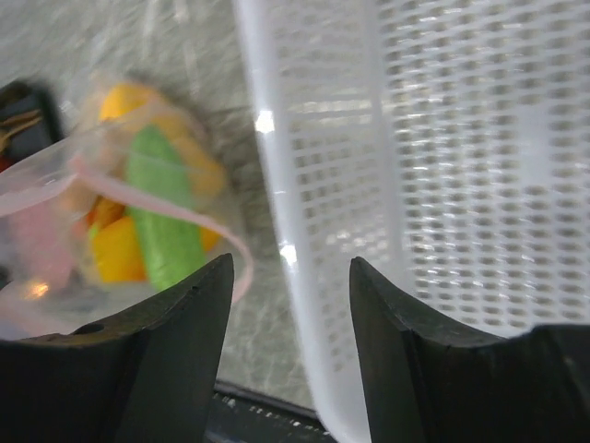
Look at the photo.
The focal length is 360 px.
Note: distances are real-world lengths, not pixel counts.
The straight-line distance between the spot at x=131, y=89 and the spot at x=443, y=246 is 31.7 cm.
The camera sees the spot at x=443, y=246 at a depth of 27.1 cm.
The vector from the spot at x=167, y=77 to the spot at x=377, y=112 has a length of 23.6 cm.
The camera sees the spot at x=125, y=338 at a depth of 6.7 cm.
In the comparison between the spot at x=377, y=112 and the spot at x=109, y=184, the closer to the camera is the spot at x=109, y=184.
The range from the camera to the spot at x=167, y=77 is 37.7 cm.
